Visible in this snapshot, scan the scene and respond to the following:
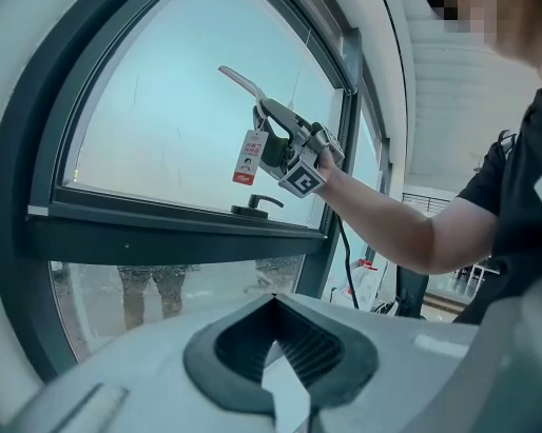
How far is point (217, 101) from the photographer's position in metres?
0.307

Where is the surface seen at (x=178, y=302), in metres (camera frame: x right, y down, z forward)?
(-0.231, 0.218, 0.338)

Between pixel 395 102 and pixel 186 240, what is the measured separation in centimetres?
218.7

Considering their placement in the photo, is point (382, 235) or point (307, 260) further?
point (307, 260)

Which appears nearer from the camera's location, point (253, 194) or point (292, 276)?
point (253, 194)

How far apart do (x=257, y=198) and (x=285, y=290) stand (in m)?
0.498

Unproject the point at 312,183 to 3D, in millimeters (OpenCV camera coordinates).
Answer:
(68, -54, 253)

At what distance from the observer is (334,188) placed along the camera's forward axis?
0.275m

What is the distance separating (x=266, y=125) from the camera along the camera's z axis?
265 millimetres

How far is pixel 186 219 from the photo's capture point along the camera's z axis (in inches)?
10.31

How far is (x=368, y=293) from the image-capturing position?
1.423 meters

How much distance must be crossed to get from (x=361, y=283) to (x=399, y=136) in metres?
2.058

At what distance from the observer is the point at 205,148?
1.031ft

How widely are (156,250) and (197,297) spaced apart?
219mm

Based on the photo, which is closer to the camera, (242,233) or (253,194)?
(242,233)

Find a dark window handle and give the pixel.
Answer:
(255,202)

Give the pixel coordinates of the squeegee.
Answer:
(244, 82)

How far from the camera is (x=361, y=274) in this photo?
1370mm

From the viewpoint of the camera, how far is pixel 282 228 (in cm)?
46.6
